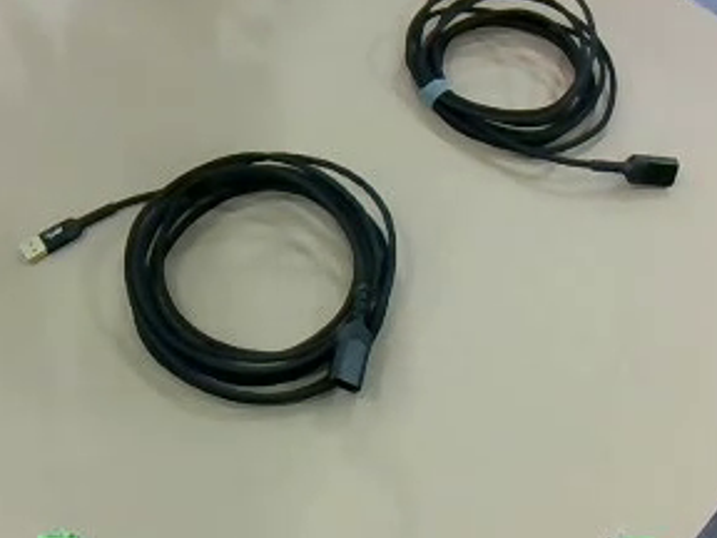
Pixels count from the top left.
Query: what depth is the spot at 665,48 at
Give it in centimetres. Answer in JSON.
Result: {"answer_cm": 58.8}
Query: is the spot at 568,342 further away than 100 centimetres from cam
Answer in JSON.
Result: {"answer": false}
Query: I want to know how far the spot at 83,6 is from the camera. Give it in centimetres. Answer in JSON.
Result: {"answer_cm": 59.2}
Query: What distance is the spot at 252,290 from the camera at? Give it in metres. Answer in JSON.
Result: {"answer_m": 0.481}
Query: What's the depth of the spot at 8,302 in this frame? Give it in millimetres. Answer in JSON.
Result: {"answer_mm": 473}
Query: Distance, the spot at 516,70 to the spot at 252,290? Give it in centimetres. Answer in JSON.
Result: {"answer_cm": 22.9}
